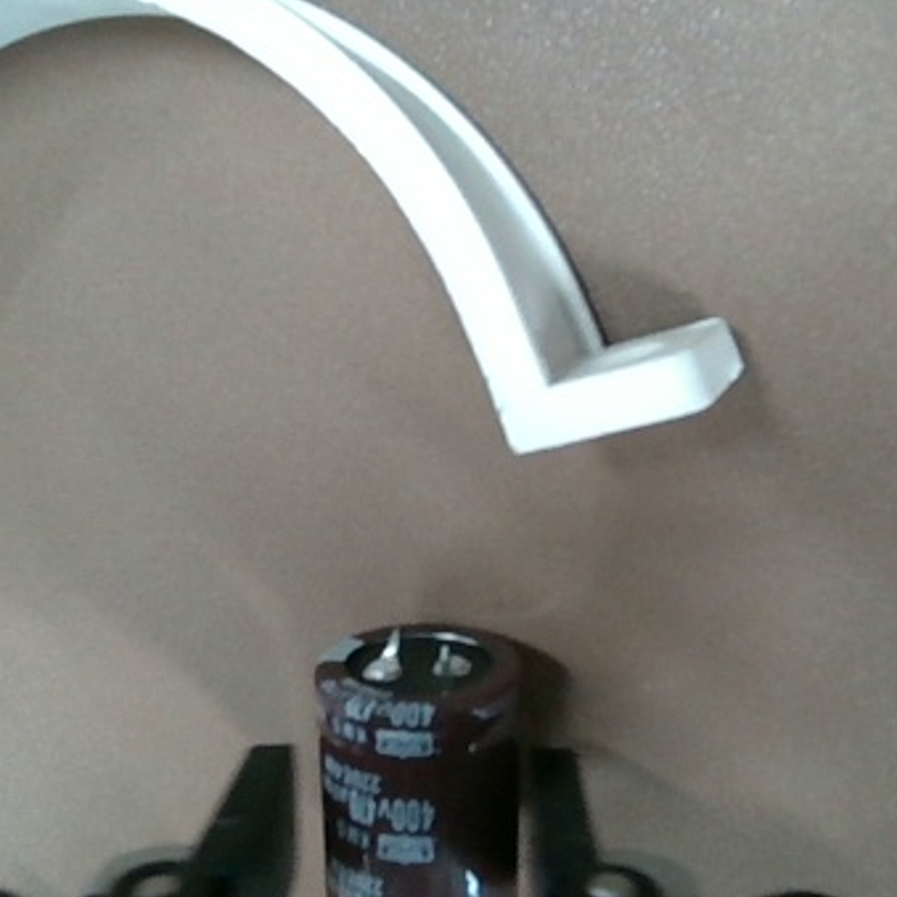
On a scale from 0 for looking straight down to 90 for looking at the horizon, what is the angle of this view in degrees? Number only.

23

